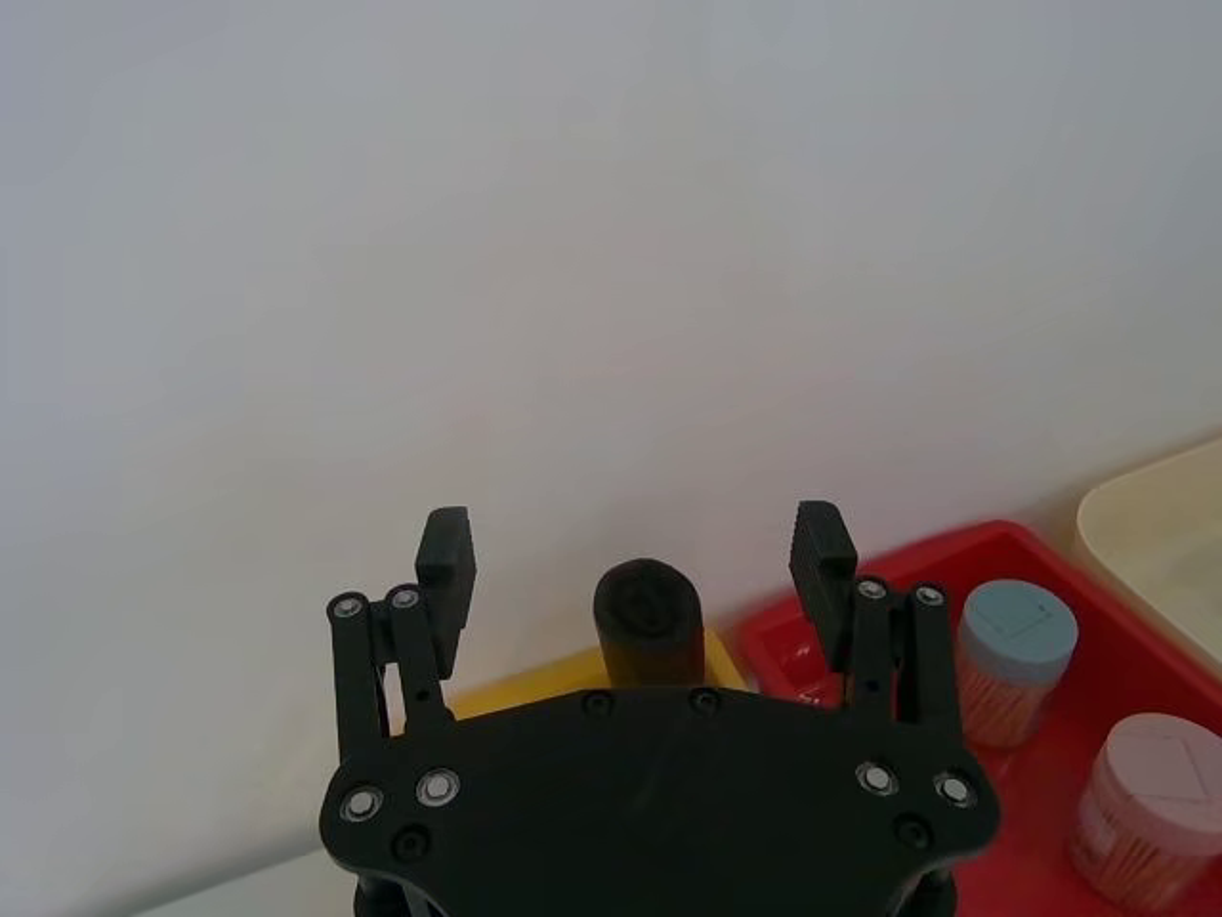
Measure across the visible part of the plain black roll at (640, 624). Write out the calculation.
Physical size ≈ 4.1 cm
Edges: (597, 627), (701, 620)
Size in the image = √((701 − 597)² + (627 − 620)²) = 104 px
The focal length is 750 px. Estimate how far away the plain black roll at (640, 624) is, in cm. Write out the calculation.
Depth = focal length × physical size / size in the image = 750 × 4.1 / 104 = 29.6 cm
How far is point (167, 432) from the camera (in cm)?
25.9
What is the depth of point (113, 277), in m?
0.226
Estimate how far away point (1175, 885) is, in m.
0.310
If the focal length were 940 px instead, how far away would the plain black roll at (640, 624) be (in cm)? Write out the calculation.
Depth = focal length × physical size / size in the image = 940 × 4.1 / 104 = 37.1 cm
